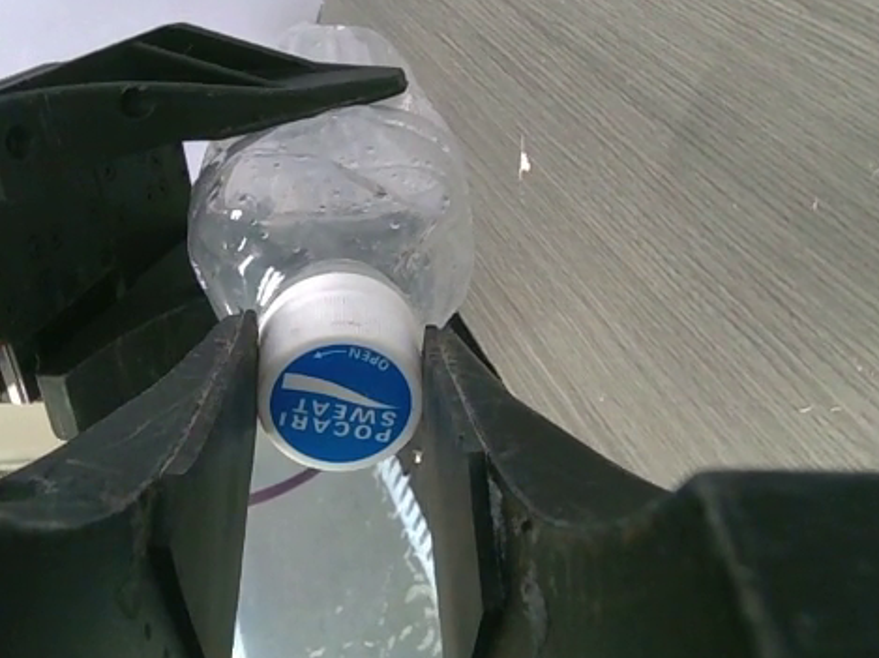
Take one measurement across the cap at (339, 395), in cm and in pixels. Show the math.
Actual size ≈ 3.5 cm
Edge pixels: (338, 469), (342, 271)
Size in the image = √((342 − 338)² + (469 − 271)²) = 198 px
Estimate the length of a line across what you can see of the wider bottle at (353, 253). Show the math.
Actual size ≈ 6.8 cm
Edge pixels: (193, 194), (464, 294)
Size in the image = √((464 − 193)² + (294 − 194)²) = 289 px
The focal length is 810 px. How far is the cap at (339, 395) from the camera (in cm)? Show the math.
Depth = focal length × actual size ÷ size in the image = 810 × 3.5 ÷ 198 = 14.3 cm
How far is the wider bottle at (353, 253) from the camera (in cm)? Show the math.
Depth = focal length × actual size ÷ size in the image = 810 × 6.8 ÷ 289 = 19.1 cm
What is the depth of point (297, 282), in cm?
15.0
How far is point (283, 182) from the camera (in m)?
0.18
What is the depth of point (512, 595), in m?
0.06
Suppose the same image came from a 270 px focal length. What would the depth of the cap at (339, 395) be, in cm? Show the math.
Depth = focal length × actual size ÷ size in the image = 270 × 3.5 ÷ 198 = 4.8 cm
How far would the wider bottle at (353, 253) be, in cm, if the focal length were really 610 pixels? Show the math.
Depth = focal length × actual size ÷ size in the image = 610 × 6.8 ÷ 289 = 14.4 cm
